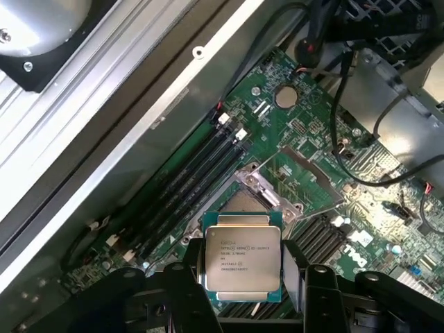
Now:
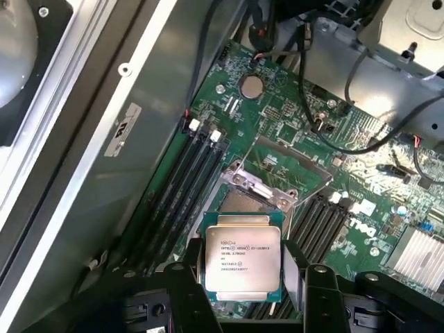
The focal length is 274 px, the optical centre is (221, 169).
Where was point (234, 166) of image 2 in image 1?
[250, 167]
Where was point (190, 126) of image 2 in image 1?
[219, 119]
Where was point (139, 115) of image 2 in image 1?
[184, 96]
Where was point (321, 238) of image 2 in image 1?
[314, 256]
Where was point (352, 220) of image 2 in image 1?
[347, 247]
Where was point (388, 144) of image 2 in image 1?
[399, 184]
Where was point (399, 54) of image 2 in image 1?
[438, 103]
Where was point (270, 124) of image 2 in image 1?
[294, 137]
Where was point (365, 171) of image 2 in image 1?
[371, 204]
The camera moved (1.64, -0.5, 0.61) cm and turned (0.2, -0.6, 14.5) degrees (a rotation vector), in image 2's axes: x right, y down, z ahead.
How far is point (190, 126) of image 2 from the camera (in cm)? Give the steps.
Match in image 1: (219, 119)
Lens distortion: small
Corrected for the turn = (219, 119) rotated by (-0.2, 0.6, -14.5) degrees = (210, 122)
Parallax in x = 210 − 190 = 20 px
Pixels from centre = 210 − 221 = -11 px
Depth = (focal length × move right − pixels from centre × move ahead) / parallax = (274 × 1.64 − (-11) × 0.61) / 20 = (449.36 − (-6.71)) / 20 = 456.07 / 20 = 22.8 cm
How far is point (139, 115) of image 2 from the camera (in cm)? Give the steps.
Match in image 1: (184, 96)
Lens distortion: small
Corrected for the turn = (184, 96) rotated by (-0.2, 0.6, -14.5) degrees = (170, 108)
Parallax in x = 170 − 139 = 31 px
Pixels from centre = 170 − 221 = -51 px
Depth = (focal length × move right − pixels from centre × move ahead) / parallax = (274 × 1.64 − (-51) × 0.61) / 31 = (449.36 − (-31.11)) / 31 = 480.47 / 31 = 15.5 cm
